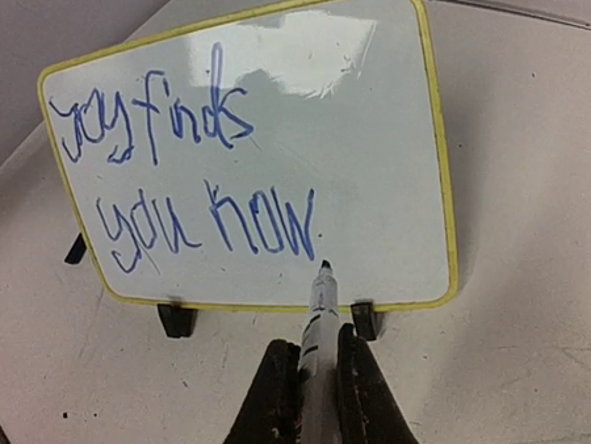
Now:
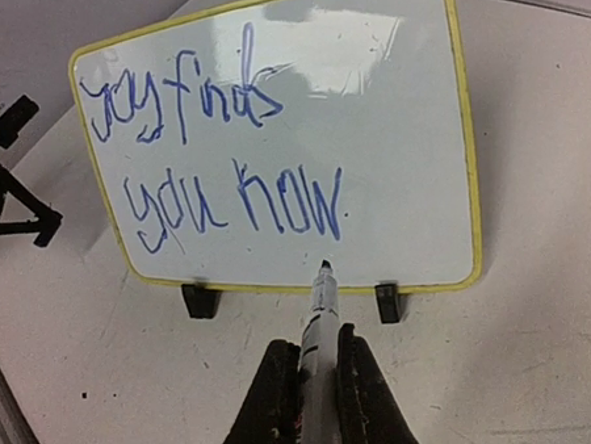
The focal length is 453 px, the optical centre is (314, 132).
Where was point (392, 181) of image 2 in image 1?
[365, 202]
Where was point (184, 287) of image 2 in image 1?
[160, 306]
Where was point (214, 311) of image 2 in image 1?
[191, 330]
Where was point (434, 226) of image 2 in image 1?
[408, 245]
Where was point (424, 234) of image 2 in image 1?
[399, 253]
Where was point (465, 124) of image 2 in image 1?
[439, 143]
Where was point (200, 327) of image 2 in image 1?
[177, 346]
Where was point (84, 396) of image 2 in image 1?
[65, 415]
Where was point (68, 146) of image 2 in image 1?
[42, 160]
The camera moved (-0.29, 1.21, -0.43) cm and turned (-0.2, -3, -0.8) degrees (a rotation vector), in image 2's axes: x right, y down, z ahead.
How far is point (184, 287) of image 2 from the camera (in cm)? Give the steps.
In image 1: (160, 306)
Lens distortion: too large to triangulate
Depth: about 34.9 cm
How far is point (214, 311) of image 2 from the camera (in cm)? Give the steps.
In image 1: (191, 330)
Lens distortion: too large to triangulate
Depth: about 36.5 cm
